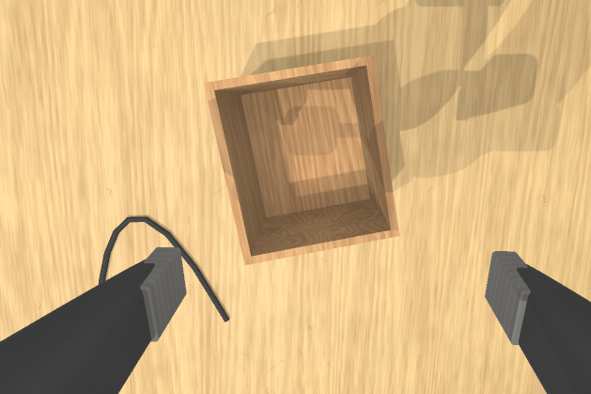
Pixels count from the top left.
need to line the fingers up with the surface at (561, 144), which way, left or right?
right
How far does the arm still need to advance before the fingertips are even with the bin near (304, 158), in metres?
~0.147 metres
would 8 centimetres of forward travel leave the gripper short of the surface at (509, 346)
yes
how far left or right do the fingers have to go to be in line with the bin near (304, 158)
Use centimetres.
left: 2.4 centimetres
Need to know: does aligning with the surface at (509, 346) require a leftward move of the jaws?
no
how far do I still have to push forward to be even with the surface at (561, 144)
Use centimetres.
~16.7 centimetres
